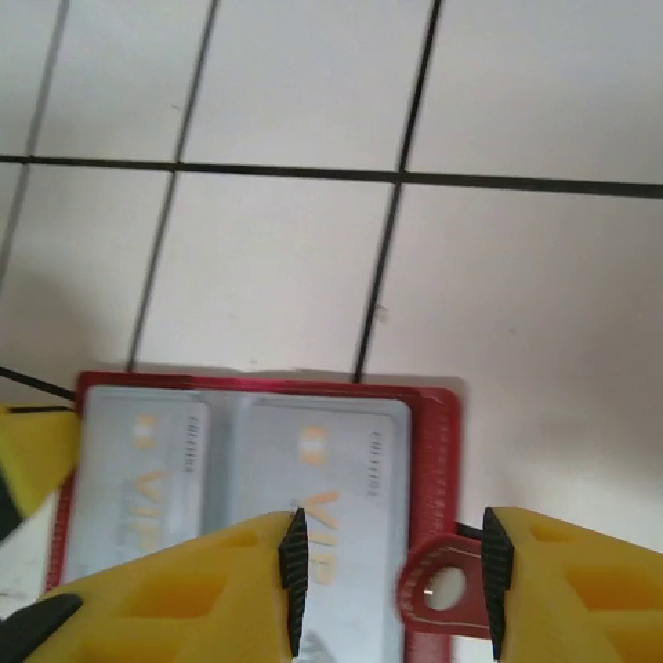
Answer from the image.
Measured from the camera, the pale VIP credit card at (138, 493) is 19.1 cm away.
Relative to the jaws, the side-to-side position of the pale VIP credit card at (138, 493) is 8.8 cm to the left.
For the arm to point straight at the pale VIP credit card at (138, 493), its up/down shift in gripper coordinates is 6.3 cm down.
